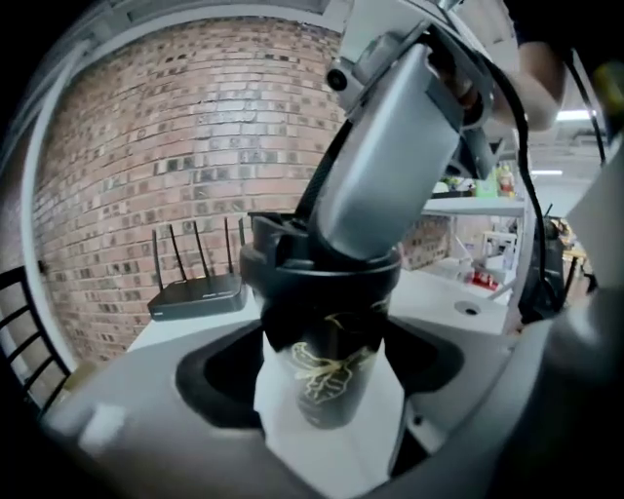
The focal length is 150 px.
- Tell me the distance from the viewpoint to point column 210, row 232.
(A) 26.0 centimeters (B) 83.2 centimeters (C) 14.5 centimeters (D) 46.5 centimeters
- D
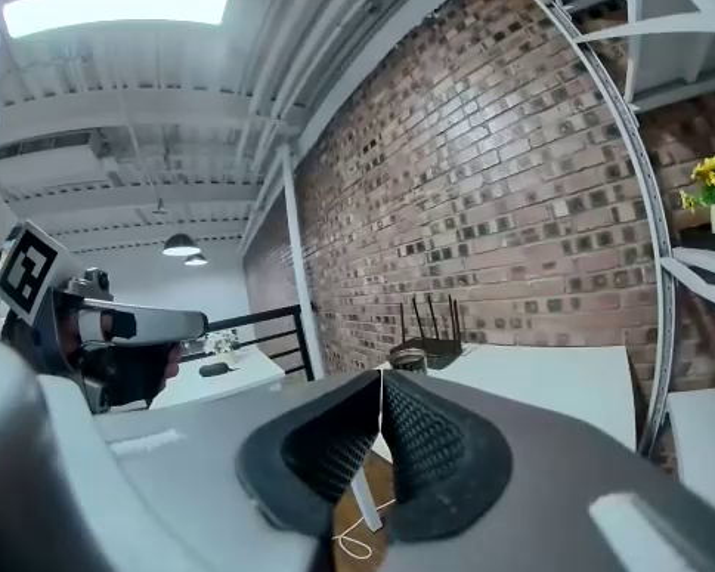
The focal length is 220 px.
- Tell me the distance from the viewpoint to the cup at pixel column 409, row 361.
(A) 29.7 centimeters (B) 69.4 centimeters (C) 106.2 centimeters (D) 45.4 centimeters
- D
